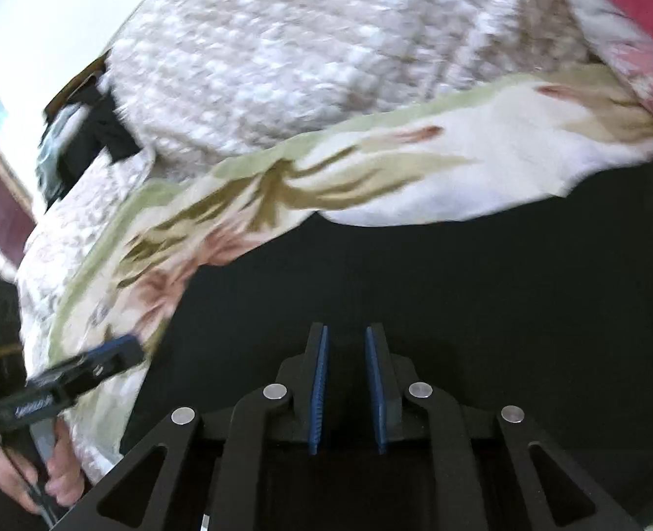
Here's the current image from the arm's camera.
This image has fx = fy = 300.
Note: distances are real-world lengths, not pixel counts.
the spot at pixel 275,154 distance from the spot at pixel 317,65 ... 16 cm
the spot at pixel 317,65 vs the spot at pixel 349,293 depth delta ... 21 cm
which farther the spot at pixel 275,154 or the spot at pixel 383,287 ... the spot at pixel 275,154
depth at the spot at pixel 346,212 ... 27 cm
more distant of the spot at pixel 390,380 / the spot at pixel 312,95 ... the spot at pixel 312,95
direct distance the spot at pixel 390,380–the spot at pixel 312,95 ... 45 cm
